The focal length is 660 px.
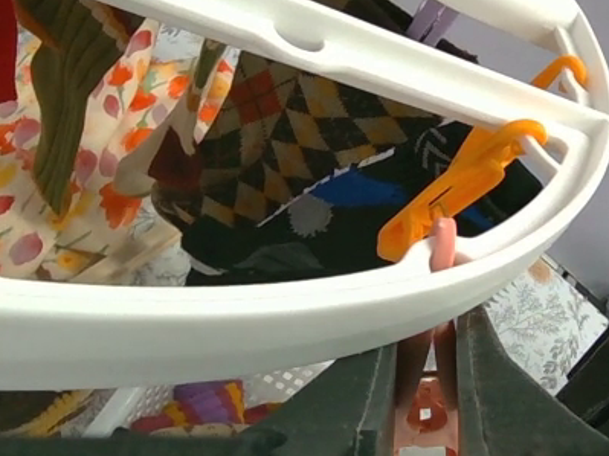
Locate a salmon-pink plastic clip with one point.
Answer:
[423,409]

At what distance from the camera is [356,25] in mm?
150

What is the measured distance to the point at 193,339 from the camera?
0.311 feet

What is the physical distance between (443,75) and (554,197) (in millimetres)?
41

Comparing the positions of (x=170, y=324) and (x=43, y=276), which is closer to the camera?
(x=170, y=324)

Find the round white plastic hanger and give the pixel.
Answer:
(171, 325)

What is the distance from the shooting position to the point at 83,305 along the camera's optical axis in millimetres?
89

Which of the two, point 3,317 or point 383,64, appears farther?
point 383,64

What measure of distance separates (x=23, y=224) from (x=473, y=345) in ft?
1.72

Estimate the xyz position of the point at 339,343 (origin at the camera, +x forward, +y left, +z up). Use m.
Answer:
(0.106, -0.006, -0.019)

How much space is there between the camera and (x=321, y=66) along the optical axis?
0.491 ft

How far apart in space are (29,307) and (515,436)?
2.37 inches

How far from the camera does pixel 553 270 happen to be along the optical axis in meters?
0.84

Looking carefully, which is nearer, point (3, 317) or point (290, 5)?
point (3, 317)

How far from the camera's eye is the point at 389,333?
0.11m

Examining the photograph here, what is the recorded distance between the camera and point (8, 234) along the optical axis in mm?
563

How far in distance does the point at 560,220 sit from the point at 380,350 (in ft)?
0.18

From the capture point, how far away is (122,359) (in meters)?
0.09

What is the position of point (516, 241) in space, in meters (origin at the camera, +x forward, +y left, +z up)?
(0.128, -0.043, -0.003)
